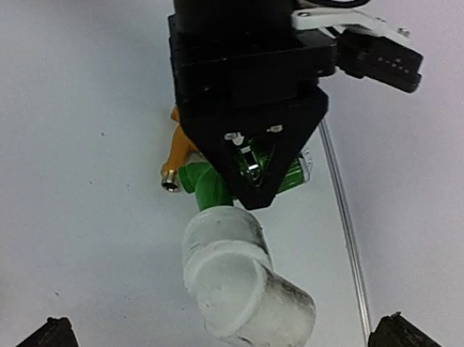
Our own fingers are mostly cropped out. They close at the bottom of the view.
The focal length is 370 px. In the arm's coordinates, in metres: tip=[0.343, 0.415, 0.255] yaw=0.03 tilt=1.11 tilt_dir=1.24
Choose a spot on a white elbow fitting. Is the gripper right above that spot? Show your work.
White elbow fitting: at (254, 310)
Where the gripper would land: (59, 340)
Gap right in the image ≈ 0.024 m
Gap up in the image ≈ 0.013 m
Image right, in the arm's axes = (cos(yaw), sin(yaw)) = (cos(0.03), sin(0.03)) = (1.000, 0.030)
Image up, in the arm's axes = (-sin(yaw), cos(yaw)) = (-0.030, 1.000)
Move = gap right × image right + gap up × image up = 0.024 × (1.000, 0.030) + 0.013 × (-0.030, 1.000) = (0.024, 0.014) m
Goal = tip + move = (0.343, 0.415) + (0.024, 0.014) = (0.367, 0.429) m
Length of the move = √(0.024² + 0.014²) = 0.028 m
Lined up (within 0.02 m)? 0.028 ≥ 0.02, so no
